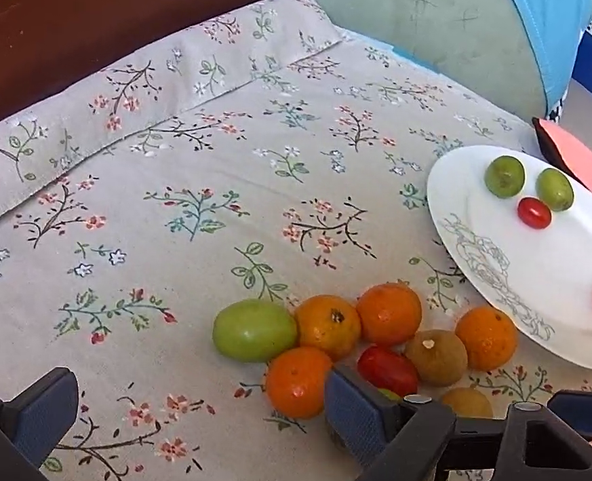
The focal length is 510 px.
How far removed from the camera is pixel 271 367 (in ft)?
0.679

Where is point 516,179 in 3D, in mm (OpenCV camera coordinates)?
(163, -44, 345)

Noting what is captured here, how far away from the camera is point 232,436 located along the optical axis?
7.85 inches

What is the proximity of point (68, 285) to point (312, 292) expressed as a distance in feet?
0.405

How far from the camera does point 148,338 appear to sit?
220 millimetres

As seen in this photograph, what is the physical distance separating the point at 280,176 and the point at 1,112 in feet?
0.588

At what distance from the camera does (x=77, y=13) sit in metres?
0.279

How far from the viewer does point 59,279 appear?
230mm

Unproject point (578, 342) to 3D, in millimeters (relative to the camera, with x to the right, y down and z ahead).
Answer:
(171, 58, 264)

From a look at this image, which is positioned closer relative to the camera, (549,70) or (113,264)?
(113,264)

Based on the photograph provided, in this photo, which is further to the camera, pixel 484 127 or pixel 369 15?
pixel 369 15

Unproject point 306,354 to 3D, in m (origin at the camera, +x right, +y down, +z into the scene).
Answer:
(0.005, 0.047, 0.207)

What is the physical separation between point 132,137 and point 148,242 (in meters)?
0.100

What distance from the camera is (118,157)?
0.304m

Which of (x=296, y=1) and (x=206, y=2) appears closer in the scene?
(x=206, y=2)

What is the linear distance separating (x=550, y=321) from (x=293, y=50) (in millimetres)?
324

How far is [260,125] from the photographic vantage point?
35.5 centimetres

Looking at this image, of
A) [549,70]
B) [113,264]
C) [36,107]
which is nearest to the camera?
[113,264]

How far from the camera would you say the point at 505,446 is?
8.2cm

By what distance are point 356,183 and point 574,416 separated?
0.655 feet

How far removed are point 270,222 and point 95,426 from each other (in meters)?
0.149

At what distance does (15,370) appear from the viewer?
0.191 m

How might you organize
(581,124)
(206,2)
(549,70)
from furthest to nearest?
(581,124)
(549,70)
(206,2)
